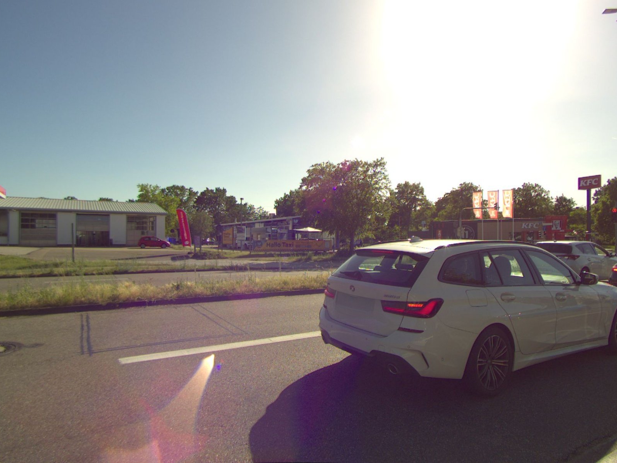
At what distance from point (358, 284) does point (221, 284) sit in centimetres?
609

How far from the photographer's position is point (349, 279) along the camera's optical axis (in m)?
3.86

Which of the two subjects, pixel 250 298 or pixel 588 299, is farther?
pixel 250 298

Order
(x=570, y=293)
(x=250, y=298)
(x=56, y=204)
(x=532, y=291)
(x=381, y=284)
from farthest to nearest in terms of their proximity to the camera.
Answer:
(x=56, y=204) > (x=250, y=298) > (x=570, y=293) > (x=532, y=291) > (x=381, y=284)

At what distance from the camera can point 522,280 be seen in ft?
14.1

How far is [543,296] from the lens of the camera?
4183 millimetres

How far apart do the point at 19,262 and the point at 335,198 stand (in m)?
21.0

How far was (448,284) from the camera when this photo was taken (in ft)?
11.7

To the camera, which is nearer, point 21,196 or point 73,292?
point 73,292

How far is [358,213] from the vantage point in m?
31.8

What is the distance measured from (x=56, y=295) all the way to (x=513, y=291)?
7.85 m

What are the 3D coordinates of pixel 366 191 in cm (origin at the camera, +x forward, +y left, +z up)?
(3205, -485, 326)

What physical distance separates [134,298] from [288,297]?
3349mm

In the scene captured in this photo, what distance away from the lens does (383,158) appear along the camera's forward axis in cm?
3351

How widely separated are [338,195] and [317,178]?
7.23 feet

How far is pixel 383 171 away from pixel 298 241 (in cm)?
1002

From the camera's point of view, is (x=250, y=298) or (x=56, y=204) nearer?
(x=250, y=298)

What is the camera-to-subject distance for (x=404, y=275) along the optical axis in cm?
361

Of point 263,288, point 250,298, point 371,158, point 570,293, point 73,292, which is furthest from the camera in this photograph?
point 371,158

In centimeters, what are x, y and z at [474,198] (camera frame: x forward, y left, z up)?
(5799, -2499, 483)

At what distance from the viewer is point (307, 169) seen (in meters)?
33.8

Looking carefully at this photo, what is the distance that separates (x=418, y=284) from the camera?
342 centimetres

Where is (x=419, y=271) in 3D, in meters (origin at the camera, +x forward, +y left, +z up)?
(3.51, -1.02, -0.35)
